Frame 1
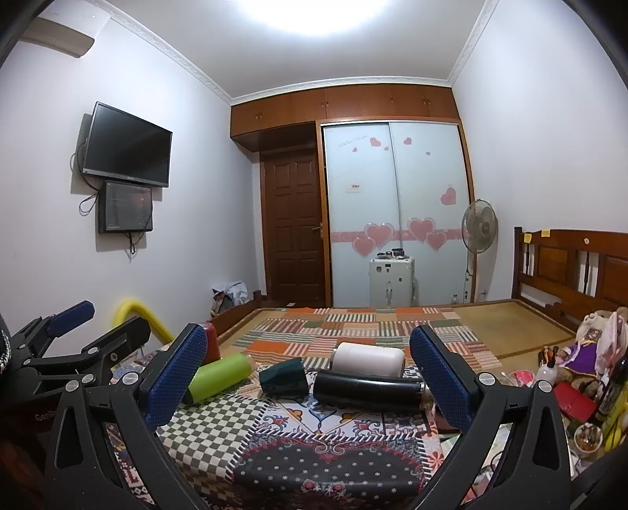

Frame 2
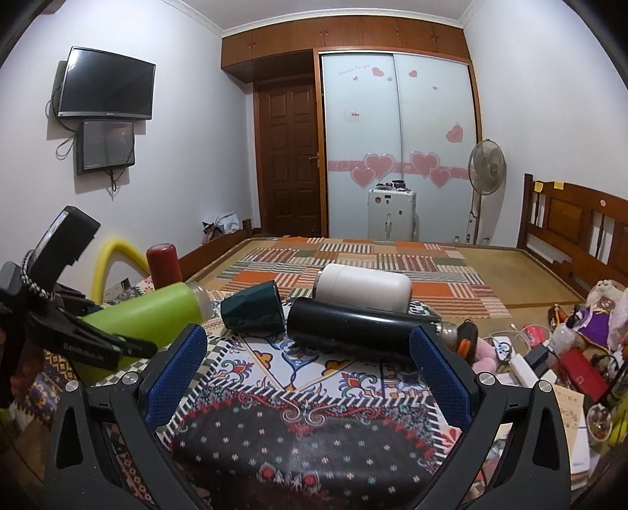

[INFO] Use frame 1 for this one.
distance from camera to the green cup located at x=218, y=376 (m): 0.42
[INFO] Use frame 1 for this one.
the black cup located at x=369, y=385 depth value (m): 0.35
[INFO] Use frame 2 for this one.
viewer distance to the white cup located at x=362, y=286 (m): 0.33
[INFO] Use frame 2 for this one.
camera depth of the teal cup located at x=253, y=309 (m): 0.33
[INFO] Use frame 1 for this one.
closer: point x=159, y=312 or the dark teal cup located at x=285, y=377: dark teal cup located at x=285, y=377
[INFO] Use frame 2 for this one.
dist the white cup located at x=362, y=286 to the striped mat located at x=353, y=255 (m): 0.88
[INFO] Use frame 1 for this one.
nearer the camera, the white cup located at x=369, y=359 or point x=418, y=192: white cup located at x=369, y=359
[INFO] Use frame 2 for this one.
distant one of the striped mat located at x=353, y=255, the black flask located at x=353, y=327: striped mat
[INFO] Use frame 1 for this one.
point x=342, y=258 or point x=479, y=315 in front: point x=479, y=315
